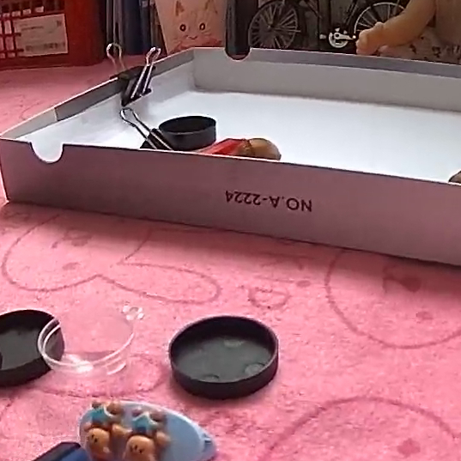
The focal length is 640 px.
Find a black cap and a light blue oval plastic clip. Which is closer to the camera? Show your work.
Black cap: pixel (220, 356), depth ~ 20.1 cm
Light blue oval plastic clip: pixel (138, 438), depth ~ 15.5 cm
Comparison: 15.5 < 20.1
Closer to the camera: light blue oval plastic clip
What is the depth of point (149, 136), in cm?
33.1
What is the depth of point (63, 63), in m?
0.622
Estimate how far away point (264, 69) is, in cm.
46.3
